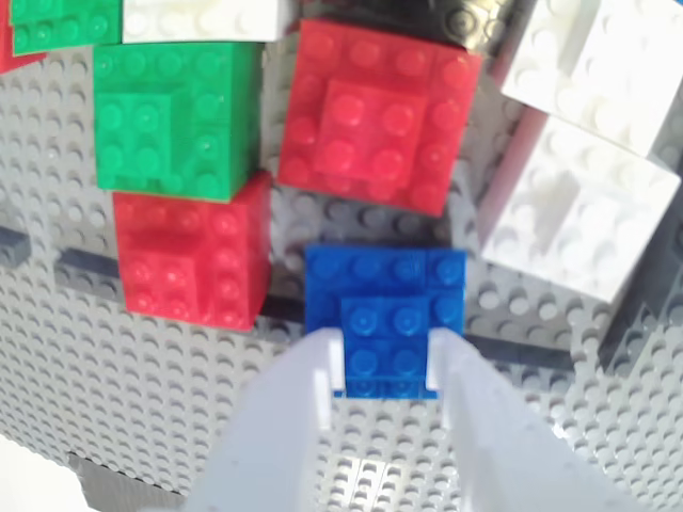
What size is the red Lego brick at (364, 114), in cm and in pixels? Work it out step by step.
True span ≈ 3.1 cm
Endpoints: (290, 99), (461, 134)
Span in pixels = √((461 - 290)² + (134 - 99)²) = 175 px
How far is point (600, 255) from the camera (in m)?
0.10
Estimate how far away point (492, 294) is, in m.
0.14
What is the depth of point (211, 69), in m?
0.10
